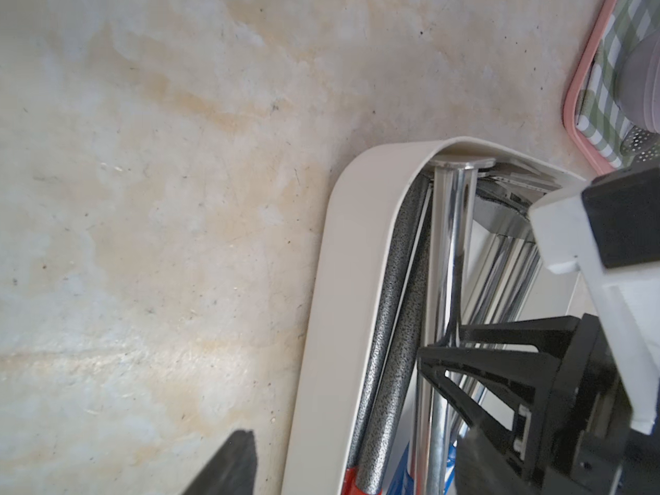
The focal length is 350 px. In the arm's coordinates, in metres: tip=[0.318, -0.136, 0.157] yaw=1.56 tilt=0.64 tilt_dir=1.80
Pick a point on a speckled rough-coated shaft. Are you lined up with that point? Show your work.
Speckled rough-coated shaft: at (402, 355)
Spot straight below the gripper: (197, 260)
Offset right in the picture: about 0.093 m
Offset up in the picture: about -0.055 m
Picture right, in the arm's axes = (cos(yaw), sin(yaw)) = (cos(1.56), sin(1.56)) = (0.011, 1.000)
Picture up, in the arm's axes = (-sin(yaw), cos(yaw)) = (-1.000, 0.011)
Move = offset right * picture right + offset up * picture up = 0.093 * (0.011, 1.000) + (-0.055) * (-1.000, 0.011) = (0.056, 0.092) m
Target = tip + move = (0.318, -0.136) + (0.056, 0.092) = (0.374, -0.044) m
Distance to move = sqrt(0.056^2 + 0.092^2) = 0.108 m
Lined up (within 0.02 m)? 0.108 >= 0.02, so no
